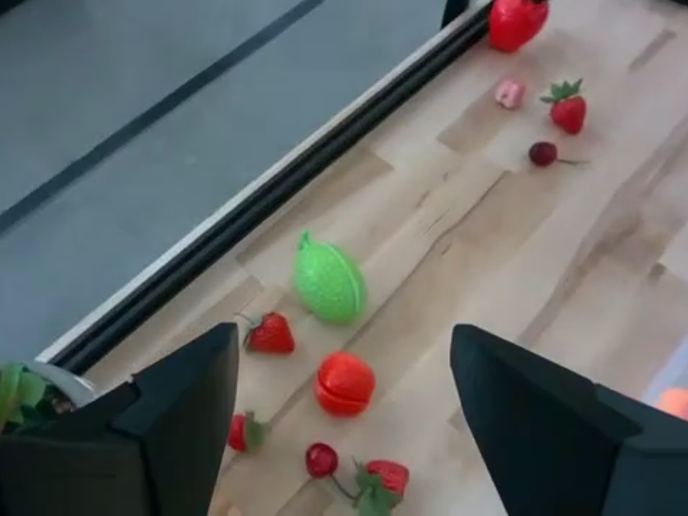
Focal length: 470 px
the point at <553, 99> or the point at <290, 447> nearer to camera
Answer: The point at <290, 447>.
the point at <339, 414> or the point at <150, 222> nearer to camera
Answer: The point at <339, 414>.
the point at <526, 99> or the point at <92, 20> nearer to camera
Answer: The point at <526, 99>.
